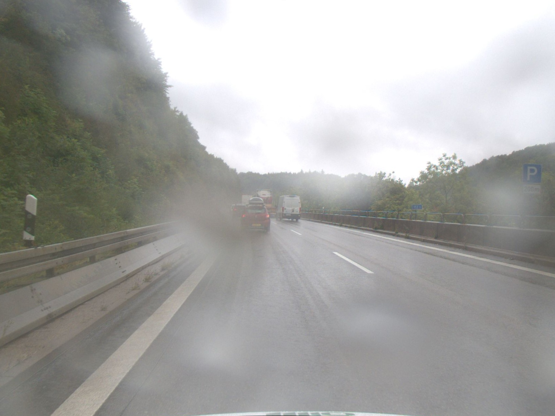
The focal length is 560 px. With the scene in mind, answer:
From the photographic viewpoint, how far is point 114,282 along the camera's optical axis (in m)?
9.89

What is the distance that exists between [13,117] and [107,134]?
13.0 meters

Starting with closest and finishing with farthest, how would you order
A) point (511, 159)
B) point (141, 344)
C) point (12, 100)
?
1. point (141, 344)
2. point (511, 159)
3. point (12, 100)

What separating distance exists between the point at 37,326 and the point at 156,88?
72623 mm

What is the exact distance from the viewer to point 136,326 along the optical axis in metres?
7.03

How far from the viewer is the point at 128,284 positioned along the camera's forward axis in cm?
1014

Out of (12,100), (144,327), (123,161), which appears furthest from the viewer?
(123,161)

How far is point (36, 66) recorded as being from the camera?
2324 cm

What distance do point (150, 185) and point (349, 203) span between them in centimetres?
3285

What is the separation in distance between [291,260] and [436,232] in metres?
12.0

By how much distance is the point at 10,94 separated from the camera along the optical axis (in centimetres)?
1936

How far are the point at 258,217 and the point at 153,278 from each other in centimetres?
2092

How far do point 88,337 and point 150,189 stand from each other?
3121cm

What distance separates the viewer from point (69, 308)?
7420 millimetres

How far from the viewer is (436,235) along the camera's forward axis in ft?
84.0

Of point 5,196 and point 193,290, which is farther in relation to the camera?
point 5,196

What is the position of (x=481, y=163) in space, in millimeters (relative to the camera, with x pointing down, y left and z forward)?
(-1382, -6707, 18334)

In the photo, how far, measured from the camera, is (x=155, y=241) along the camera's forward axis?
14.8 m

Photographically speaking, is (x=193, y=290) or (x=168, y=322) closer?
(x=168, y=322)

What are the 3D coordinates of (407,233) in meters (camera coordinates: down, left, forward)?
(1.23, -6.53, 28.05)

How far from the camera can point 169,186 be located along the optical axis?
1648 inches

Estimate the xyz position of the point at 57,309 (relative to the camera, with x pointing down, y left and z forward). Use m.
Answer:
(1.22, 2.77, 7.09)

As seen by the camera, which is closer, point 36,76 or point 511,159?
point 511,159
